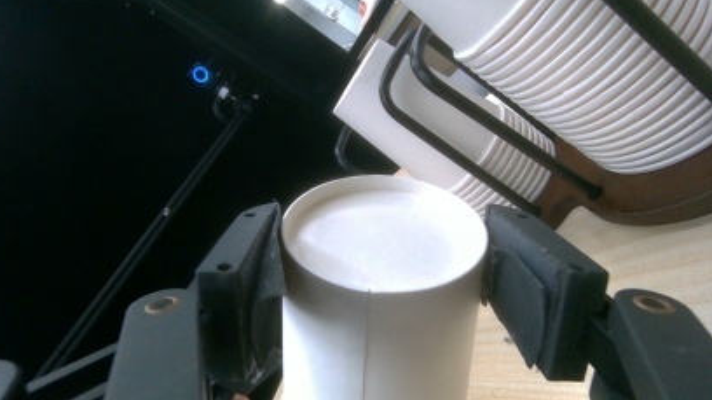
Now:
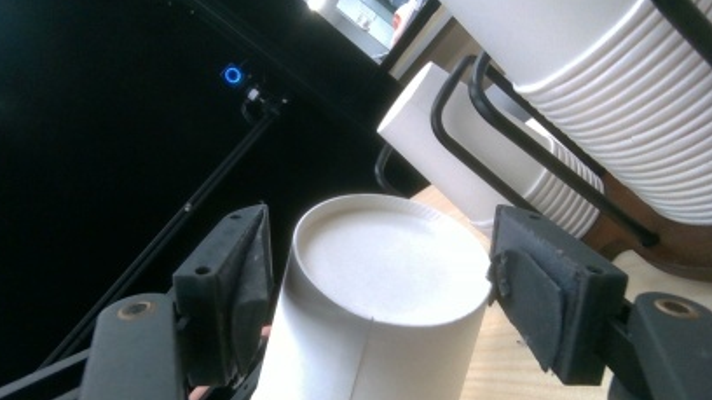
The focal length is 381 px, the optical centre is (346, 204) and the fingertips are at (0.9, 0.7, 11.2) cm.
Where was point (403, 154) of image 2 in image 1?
[359, 131]
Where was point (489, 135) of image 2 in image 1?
[439, 107]
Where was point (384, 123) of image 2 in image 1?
[338, 103]
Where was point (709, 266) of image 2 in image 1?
[644, 210]
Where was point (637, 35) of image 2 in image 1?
out of view
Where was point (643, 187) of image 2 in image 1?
[581, 142]
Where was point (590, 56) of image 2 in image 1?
[515, 15]
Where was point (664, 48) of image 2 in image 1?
[578, 3]
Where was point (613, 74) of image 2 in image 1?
[537, 32]
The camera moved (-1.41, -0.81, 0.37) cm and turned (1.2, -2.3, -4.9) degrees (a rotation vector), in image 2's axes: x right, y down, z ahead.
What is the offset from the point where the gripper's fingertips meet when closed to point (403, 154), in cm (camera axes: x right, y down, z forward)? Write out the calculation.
Match in image 1: (359, 131)
Lens distortion: small
With the camera's turn undone = (359, 131) rotated by (-1.2, 2.3, 4.9) degrees = (380, 141)
Shift in x = 380 - 403 = -23 px
Pixels from centre = 380 - 346 = 34 px
Depth = (focal length · move right - pixels from centre · move ahead) / shift = (381 · (-1.41) - 34 · 0.37) / (-23) = (-537.21 - 12.58) / (-23) = -549.79 / (-23) = 23.9 cm
Right of the camera = (x - centre x) · depth / focal length = (403 - 346) · 23.9 / 381 = 3.6 cm
Down from the camera = (y - centre y) · depth / focal length = (154 - 204) · 23.9 / 381 = -3.1 cm
From the fingertips = (right, down, depth) - fingertips = (3.6, -3.1, 23.9) - (0.9, 0.7, 11.2) = (2.7, -3.8, 12.7) cm
Would the fingertips close on that exact spot? no
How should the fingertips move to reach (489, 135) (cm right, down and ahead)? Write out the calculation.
Match in image 1: (439, 107)
Lens distortion: small
With the camera's turn undone = (439, 107) rotated by (-1.2, 2.3, 4.9) degrees = (463, 123)
Shift in x = 463 - 489 = -26 px
Pixels from centre = 463 - 346 = 117 px
Depth = (focal length · move right - pixels from centre · move ahead) / shift = (381 · (-1.41) - 117 · 0.37) / (-26) = (-537.21 - 43.29) / (-26) = -580.5 / (-26) = 22.3 cm
Right of the camera = (x - centre x) · depth / focal length = (489 - 346) · 22.3 / 381 = 8.4 cm
Down from the camera = (y - centre y) · depth / focal length = (135 - 204) · 22.3 / 381 = -4.0 cm
From the fingertips = (right, down, depth) - fingertips = (8.4, -4.0, 22.3) - (0.9, 0.7, 11.2) = (7.5, -4.7, 11.1) cm
Would the fingertips close on that exact spot? no
